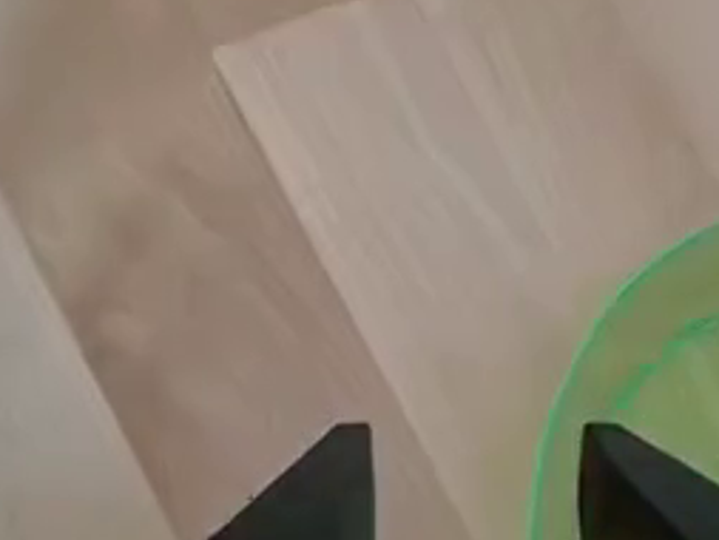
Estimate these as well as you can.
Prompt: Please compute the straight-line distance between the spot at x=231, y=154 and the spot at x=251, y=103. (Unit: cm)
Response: about 1.2 cm

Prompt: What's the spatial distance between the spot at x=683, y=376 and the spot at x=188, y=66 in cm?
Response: about 11.6 cm

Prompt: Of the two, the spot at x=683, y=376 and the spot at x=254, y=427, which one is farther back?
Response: the spot at x=683, y=376

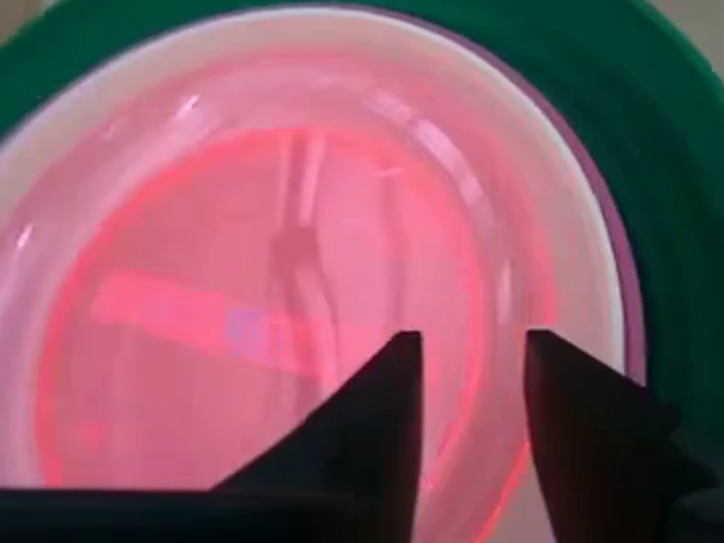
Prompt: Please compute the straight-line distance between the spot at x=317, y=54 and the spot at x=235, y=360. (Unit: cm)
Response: about 8.8 cm

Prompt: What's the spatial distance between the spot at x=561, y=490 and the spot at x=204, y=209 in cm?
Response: about 14.0 cm

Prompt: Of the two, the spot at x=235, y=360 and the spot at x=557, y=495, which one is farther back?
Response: the spot at x=235, y=360

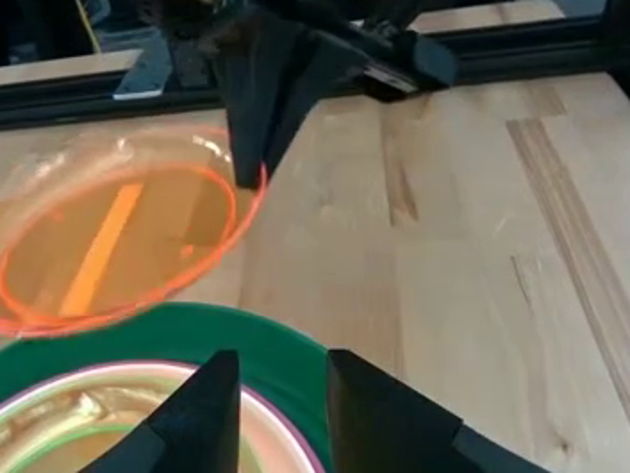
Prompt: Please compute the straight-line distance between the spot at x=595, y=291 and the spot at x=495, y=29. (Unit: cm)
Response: about 32.6 cm

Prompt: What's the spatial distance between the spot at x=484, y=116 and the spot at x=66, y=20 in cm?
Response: about 214.5 cm

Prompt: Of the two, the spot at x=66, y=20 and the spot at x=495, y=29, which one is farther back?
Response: the spot at x=66, y=20

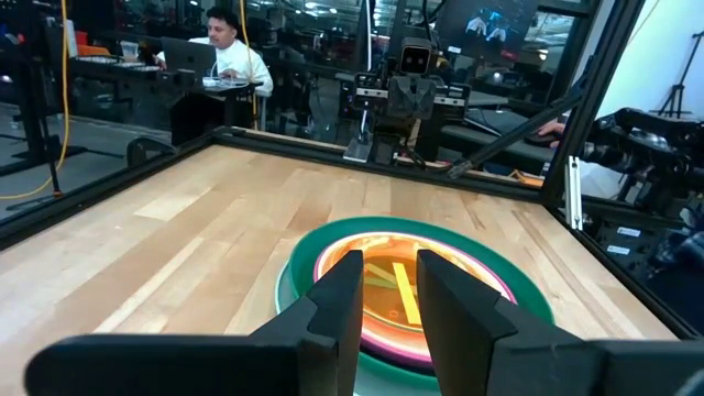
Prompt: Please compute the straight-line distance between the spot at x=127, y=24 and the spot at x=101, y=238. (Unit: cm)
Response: about 356.1 cm

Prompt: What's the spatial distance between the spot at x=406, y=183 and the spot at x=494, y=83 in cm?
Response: about 312.1 cm

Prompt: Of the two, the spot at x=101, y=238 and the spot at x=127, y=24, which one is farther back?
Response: the spot at x=127, y=24

